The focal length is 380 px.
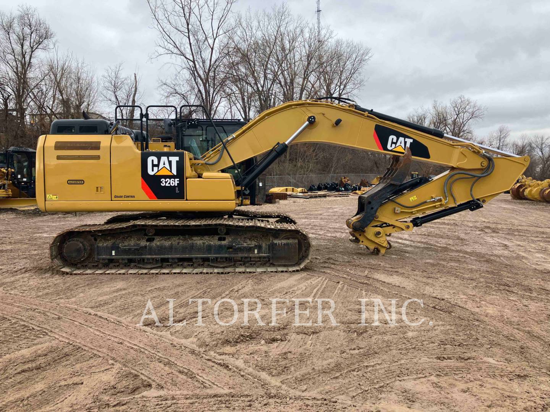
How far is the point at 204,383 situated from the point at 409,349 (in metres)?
1.92

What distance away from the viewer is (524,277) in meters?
6.09

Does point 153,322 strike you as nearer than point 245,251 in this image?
Yes

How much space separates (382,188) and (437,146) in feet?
4.14

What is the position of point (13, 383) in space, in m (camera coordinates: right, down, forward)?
(-2.06, 1.40, 2.98)

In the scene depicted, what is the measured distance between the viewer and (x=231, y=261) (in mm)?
6250

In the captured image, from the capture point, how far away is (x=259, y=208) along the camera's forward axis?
16719 mm

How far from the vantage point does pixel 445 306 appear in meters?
4.68

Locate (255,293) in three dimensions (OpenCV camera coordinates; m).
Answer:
(-0.27, 1.19, 5.13)

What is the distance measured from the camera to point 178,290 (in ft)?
17.2

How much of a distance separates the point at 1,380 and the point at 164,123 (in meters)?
5.82

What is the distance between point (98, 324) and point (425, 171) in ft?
153

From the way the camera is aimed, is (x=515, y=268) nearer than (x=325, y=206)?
Yes

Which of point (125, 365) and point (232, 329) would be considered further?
point (232, 329)

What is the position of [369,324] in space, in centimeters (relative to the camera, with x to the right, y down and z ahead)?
(103, 129, 413)

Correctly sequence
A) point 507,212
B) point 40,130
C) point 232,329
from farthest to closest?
point 40,130 > point 507,212 > point 232,329

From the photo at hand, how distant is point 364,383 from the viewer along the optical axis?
119 inches

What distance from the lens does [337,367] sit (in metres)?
3.26

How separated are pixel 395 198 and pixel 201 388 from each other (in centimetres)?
519

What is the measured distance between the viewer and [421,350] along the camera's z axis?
3.55 metres

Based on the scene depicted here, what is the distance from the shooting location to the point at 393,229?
7.11 metres

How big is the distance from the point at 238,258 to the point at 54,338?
117 inches

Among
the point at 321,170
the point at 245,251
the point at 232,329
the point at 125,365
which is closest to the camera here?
the point at 125,365
